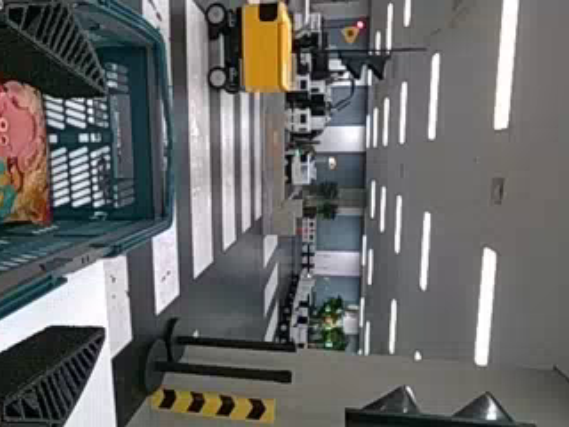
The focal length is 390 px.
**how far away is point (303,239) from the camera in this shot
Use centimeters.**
1422.5 centimeters

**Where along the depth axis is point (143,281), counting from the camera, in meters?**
2.260 meters

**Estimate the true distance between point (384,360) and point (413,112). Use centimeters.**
558.2 centimeters

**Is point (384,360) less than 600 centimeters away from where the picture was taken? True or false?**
true

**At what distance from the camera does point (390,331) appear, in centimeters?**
881.8 centimeters

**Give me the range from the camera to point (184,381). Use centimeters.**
249.1 centimeters

